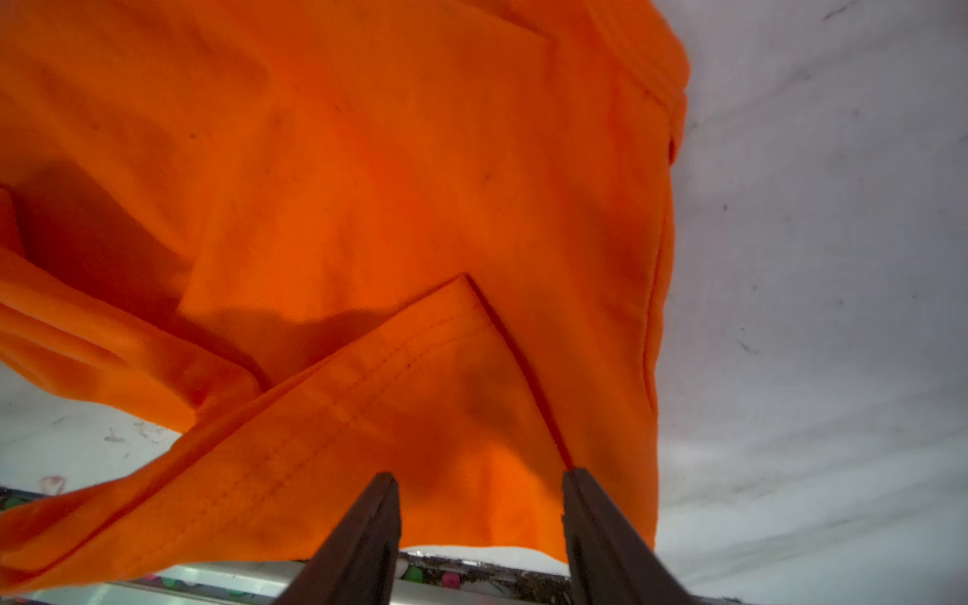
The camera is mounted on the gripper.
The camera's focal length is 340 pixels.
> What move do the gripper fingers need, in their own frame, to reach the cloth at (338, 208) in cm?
4.8 centimetres left, 6.1 centimetres up and 5.1 centimetres forward.
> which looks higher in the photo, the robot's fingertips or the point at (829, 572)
The robot's fingertips.
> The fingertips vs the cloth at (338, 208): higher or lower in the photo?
Lower.
